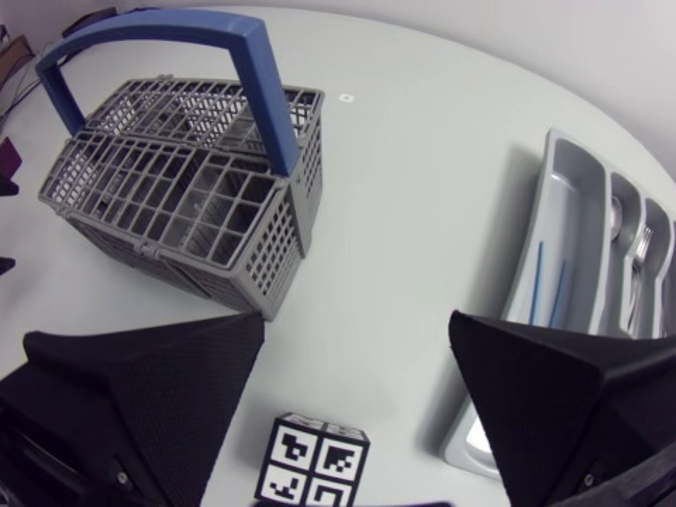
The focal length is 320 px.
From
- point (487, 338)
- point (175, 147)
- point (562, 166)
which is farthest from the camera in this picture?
point (562, 166)

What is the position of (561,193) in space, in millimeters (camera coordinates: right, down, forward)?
(269, -70, 315)

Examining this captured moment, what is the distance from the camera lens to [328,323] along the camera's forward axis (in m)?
0.261

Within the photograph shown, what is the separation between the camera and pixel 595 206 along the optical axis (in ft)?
0.876

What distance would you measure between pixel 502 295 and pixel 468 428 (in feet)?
0.433

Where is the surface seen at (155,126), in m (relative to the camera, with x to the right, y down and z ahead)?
(-0.140, -0.094, 0.200)

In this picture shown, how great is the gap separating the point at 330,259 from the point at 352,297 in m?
0.040

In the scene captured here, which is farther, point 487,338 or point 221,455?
point 221,455

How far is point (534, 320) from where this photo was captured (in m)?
0.252

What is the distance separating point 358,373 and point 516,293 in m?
0.139

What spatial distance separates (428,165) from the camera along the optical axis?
13.03 inches

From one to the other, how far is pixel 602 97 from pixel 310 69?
54.7cm

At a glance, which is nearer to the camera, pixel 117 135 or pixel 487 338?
pixel 487 338

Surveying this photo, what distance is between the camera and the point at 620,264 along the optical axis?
10.17 inches

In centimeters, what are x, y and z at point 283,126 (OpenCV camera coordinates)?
(-2.8, -6.3, 15.0)

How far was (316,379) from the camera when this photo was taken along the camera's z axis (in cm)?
24.1

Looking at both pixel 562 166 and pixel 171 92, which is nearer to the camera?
pixel 171 92

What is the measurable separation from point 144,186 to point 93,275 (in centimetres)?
18.7

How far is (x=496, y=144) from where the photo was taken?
1.143ft

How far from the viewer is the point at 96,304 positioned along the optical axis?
26.2 cm

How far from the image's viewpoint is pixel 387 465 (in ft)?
0.690

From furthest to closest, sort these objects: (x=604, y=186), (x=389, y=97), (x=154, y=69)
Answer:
(x=154, y=69) → (x=389, y=97) → (x=604, y=186)

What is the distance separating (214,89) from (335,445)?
268 mm
